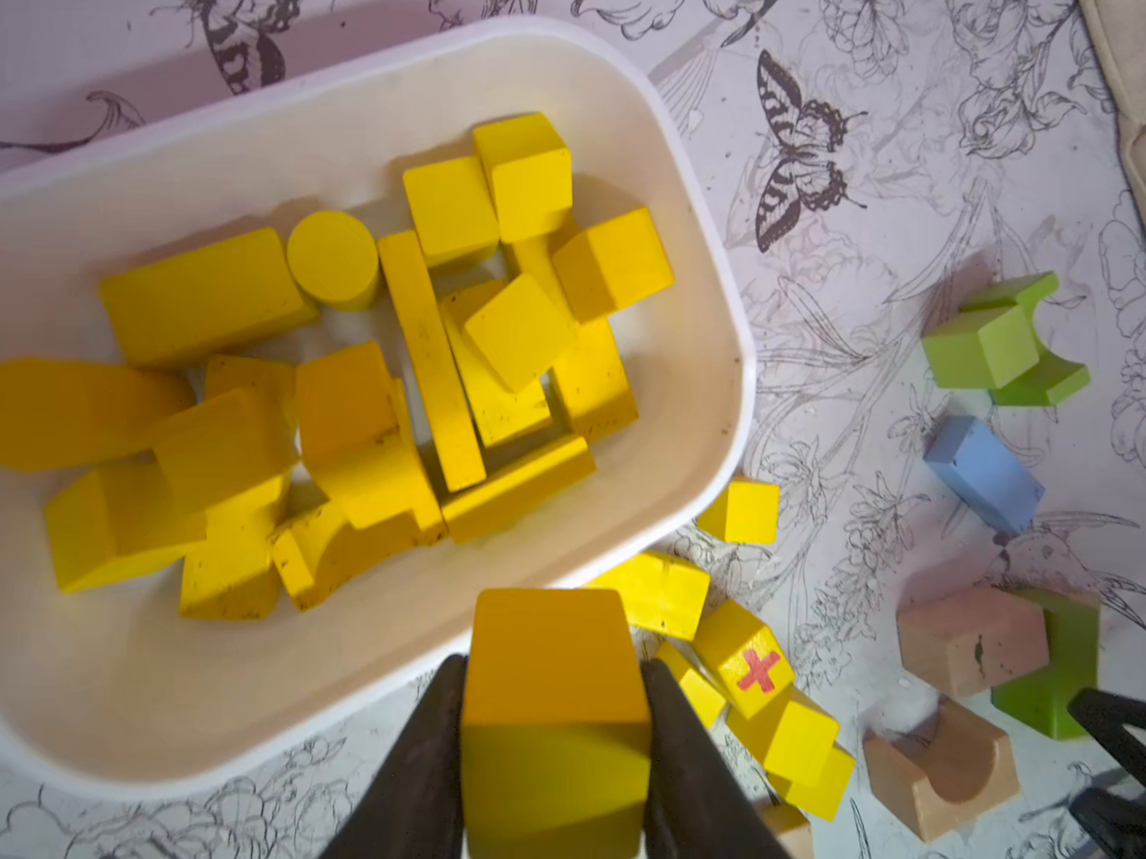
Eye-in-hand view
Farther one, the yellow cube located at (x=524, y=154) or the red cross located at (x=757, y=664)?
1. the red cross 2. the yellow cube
1
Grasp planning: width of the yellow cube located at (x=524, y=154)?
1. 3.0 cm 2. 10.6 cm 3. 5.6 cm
1
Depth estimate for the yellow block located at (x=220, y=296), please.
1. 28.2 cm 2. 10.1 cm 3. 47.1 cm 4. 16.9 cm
4
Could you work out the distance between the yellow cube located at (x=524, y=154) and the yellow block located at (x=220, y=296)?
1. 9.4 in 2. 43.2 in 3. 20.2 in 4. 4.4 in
4
